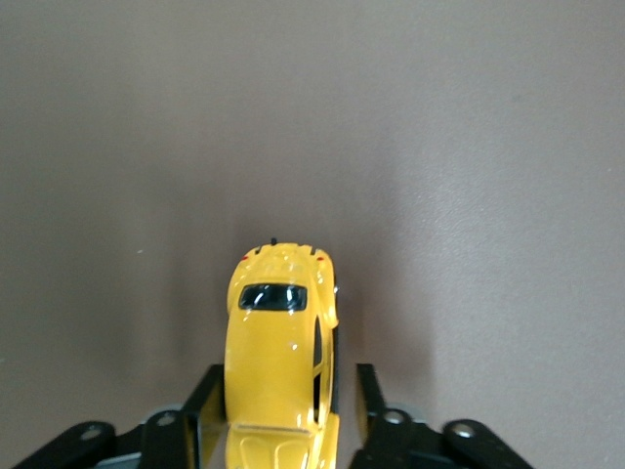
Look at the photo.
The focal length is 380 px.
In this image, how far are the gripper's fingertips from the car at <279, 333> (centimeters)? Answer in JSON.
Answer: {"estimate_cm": 4.8}
